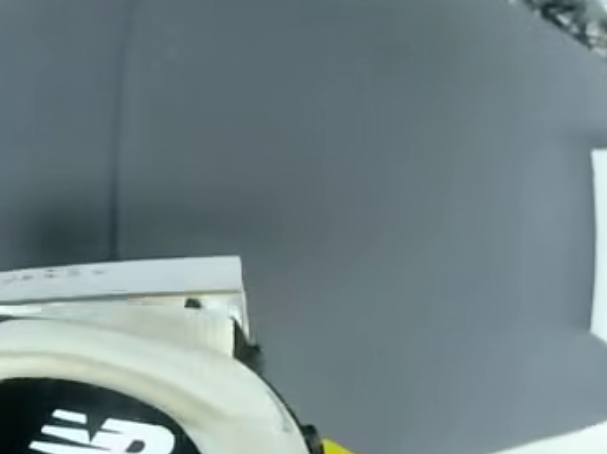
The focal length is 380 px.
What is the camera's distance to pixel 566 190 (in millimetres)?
433

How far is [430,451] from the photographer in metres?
0.47

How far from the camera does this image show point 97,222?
1.130 feet

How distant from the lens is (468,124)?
394 mm

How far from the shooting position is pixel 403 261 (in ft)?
1.34

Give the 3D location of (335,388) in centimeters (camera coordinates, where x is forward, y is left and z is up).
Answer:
(42.0, -3.9, -19.2)

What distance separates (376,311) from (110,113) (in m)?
0.35

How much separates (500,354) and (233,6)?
1.778ft

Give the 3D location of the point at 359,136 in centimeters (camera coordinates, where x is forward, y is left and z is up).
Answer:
(37.6, -5.6, 9.3)

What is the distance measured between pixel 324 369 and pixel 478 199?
270mm

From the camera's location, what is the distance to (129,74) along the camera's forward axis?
0.33m

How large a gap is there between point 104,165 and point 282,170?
6.98 inches

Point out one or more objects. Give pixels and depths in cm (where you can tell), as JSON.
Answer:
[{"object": "sneaker", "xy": [49, 435]}, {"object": "white shoebox", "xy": [111, 283], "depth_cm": 26.4}]

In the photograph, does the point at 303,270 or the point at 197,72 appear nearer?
the point at 197,72

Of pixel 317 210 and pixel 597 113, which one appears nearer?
pixel 317 210

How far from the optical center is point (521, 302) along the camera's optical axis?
0.45 metres

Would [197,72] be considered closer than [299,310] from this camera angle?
Yes

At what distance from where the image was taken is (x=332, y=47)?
0.36m
